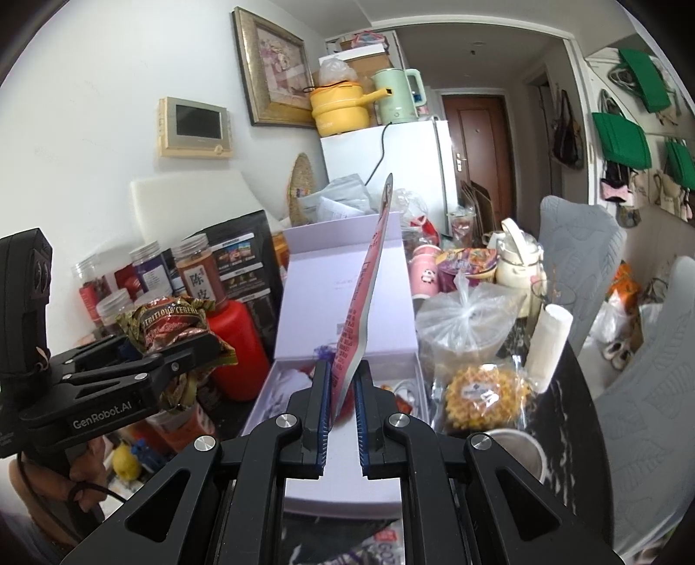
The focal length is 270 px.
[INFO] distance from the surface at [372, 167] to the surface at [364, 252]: 61.4 cm
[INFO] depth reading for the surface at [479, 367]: 31.3 cm
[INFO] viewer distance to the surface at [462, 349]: 31.5 cm
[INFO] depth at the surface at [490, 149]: 285.4 cm
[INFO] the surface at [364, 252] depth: 49.1 cm
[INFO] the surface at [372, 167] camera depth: 94.0 cm
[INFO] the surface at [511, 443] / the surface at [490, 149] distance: 388.9 cm
